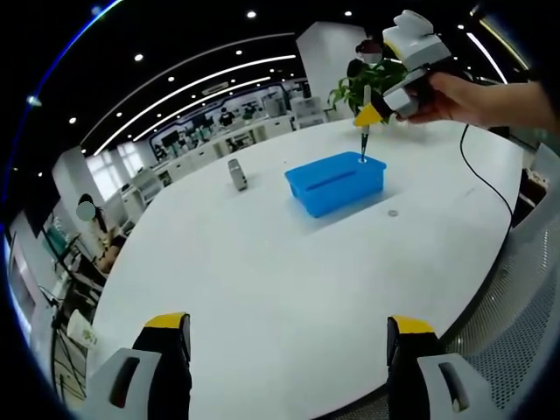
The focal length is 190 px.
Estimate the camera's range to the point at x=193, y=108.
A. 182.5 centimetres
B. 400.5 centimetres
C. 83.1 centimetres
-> B
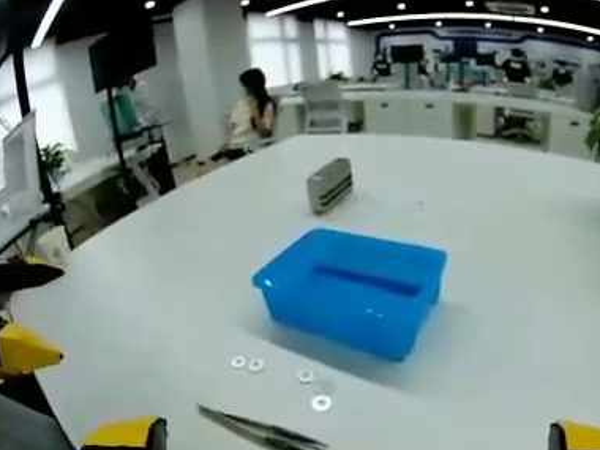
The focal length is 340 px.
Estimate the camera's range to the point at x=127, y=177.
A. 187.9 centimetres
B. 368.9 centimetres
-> A
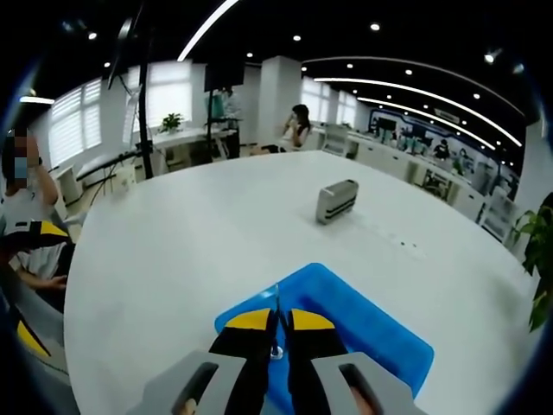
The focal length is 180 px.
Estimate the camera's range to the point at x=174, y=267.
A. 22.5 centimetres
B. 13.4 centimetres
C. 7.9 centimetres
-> A
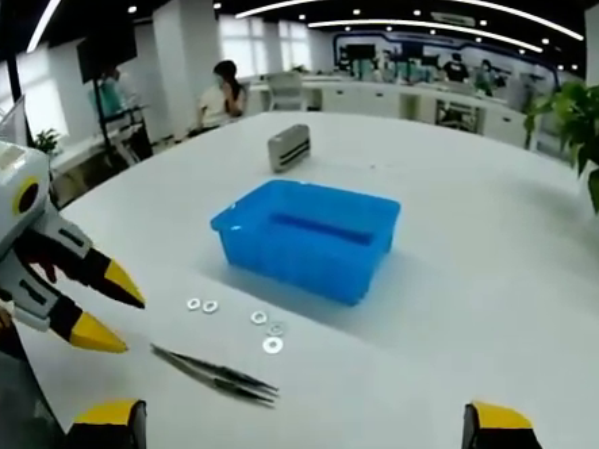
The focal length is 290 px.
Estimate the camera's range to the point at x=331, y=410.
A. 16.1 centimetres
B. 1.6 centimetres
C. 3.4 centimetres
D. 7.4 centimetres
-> A
